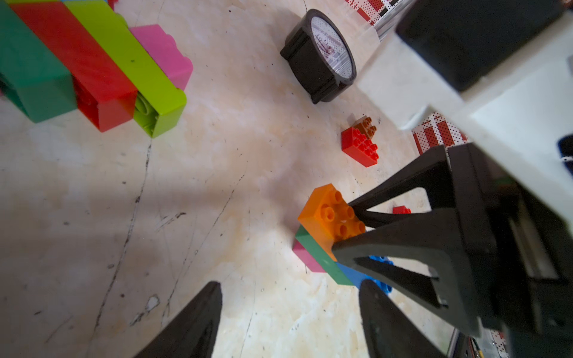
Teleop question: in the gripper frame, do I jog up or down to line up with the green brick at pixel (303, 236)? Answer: down
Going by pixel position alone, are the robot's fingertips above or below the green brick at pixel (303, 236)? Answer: below
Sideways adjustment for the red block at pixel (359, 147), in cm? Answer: 10.0 to the right
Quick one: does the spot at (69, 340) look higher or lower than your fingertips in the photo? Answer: lower
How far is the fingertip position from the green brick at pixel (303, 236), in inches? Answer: 2.7
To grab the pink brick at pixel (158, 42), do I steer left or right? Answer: left
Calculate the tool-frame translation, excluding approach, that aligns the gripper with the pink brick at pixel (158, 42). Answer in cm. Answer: 8.1 to the left and 10.1 up
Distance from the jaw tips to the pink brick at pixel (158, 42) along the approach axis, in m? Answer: 0.084
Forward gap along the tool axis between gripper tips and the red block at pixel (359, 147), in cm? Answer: 21.3
